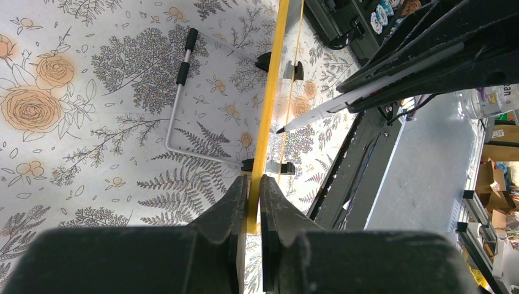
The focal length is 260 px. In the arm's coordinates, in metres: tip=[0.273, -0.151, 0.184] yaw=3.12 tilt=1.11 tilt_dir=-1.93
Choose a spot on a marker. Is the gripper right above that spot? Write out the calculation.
Marker: at (334, 105)
Where the gripper would land: (169, 183)
Offset right in the image ≈ 0.056 m
Offset up in the image ≈ 0.052 m
Image right, in the arm's axes = (cos(yaw), sin(yaw)) = (cos(3.12), sin(3.12)) = (-1.000, 0.022)
Image up, in the arm's axes = (-sin(yaw), cos(yaw)) = (-0.022, -1.000)
Move = offset right × image right + offset up × image up = 0.056 × (-1.000, 0.022) + 0.052 × (-0.022, -1.000) = (-0.057, -0.051) m
New position = tip + move = (0.273, -0.151) + (-0.057, -0.051) = (0.216, -0.202) m
Length of the move = √((-0.057)² + (-0.051)²) = 0.076 m
Lined up (within 0.02 m)? 0.076 ≥ 0.02, so no
